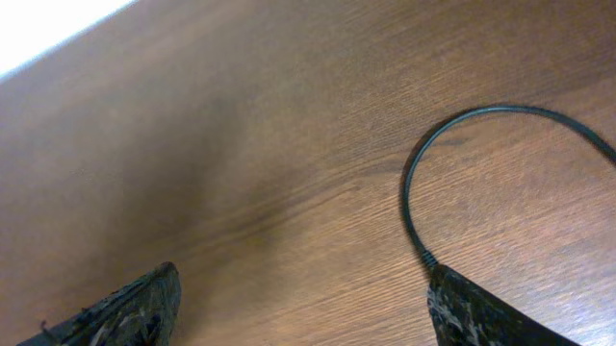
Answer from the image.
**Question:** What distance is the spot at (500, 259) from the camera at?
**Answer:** 22.4 cm, roughly.

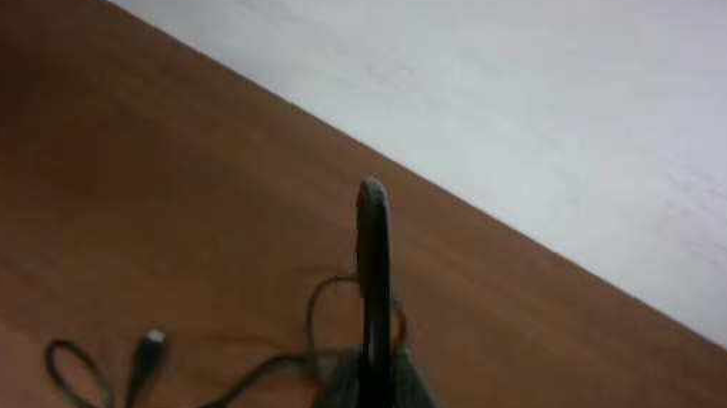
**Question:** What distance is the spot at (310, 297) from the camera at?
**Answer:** 51.0 cm, roughly.

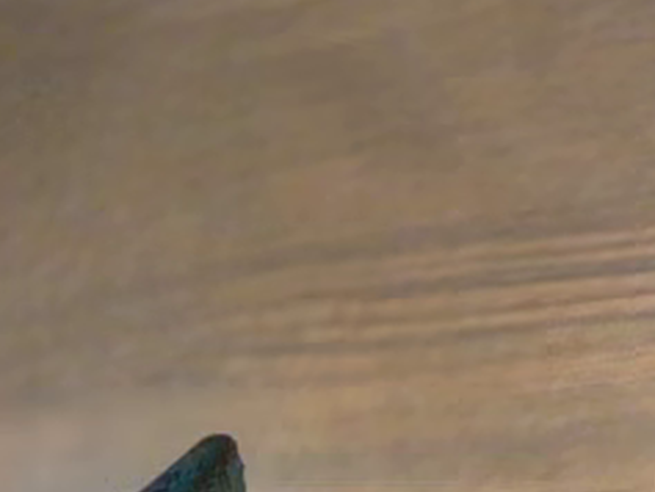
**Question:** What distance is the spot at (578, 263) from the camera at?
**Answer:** 36.6 cm, roughly.

